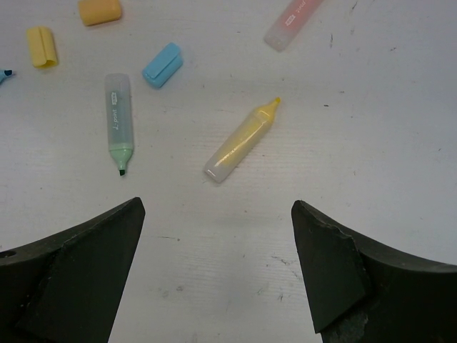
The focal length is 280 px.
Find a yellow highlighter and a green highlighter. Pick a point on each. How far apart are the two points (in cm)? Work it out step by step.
Yellow highlighter: at (241, 141), depth: about 27.1 cm
Green highlighter: at (118, 121), depth: about 27.6 cm
Difference in the image plane: about 12.3 cm
Depth difference = 27.6 - 27.1 = 0.5 cm
Distance = sqrt(difference in the image plane^2 + depth difference^2) = sqrt(12.3^2 + 0.5^2) = 12.3 cm
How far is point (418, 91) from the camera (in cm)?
28.2
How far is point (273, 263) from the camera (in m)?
0.274
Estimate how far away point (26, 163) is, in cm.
28.9
